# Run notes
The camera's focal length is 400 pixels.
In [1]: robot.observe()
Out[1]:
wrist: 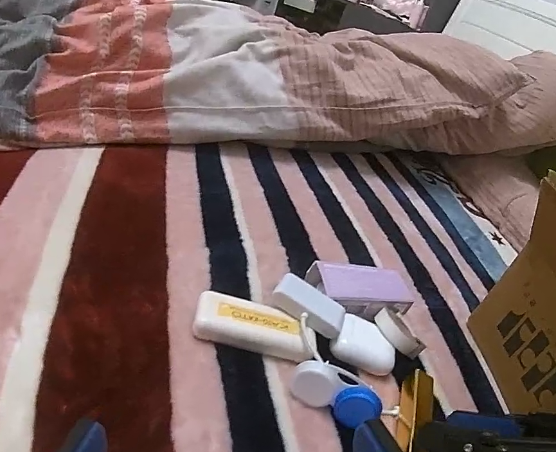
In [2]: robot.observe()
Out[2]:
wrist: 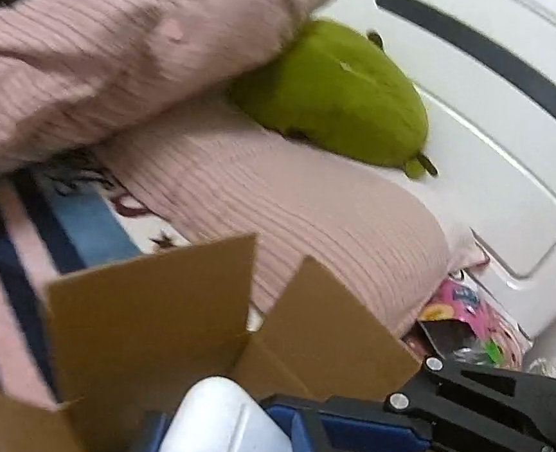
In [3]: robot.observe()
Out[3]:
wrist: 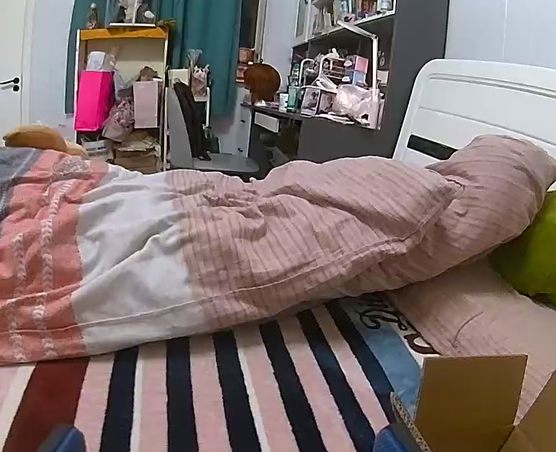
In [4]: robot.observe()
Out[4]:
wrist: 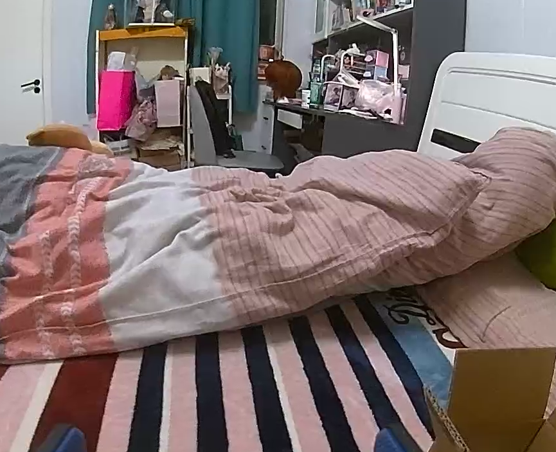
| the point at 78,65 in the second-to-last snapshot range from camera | 226.0 cm |
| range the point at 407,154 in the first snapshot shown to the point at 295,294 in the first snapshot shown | 56.6 cm |
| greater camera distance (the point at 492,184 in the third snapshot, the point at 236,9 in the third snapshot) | the point at 236,9 in the third snapshot |
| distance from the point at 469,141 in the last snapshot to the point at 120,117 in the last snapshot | 202.3 cm |
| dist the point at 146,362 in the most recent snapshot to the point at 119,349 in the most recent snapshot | 4.1 cm |
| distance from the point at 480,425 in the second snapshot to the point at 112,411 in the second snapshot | 19.1 cm |
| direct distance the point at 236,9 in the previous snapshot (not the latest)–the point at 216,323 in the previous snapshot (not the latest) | 262.8 cm |
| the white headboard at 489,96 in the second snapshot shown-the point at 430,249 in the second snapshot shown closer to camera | the point at 430,249 in the second snapshot shown |
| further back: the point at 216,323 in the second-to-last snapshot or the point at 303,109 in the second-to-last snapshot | the point at 303,109 in the second-to-last snapshot |
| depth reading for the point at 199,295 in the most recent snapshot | 49.3 cm |
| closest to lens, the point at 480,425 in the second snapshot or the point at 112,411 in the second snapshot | the point at 480,425 in the second snapshot |
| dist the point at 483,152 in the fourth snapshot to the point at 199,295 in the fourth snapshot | 54.5 cm |
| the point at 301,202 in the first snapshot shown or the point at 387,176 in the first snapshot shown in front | the point at 301,202 in the first snapshot shown |
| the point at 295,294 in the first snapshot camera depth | 26.5 cm |
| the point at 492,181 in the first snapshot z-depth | 63.9 cm |
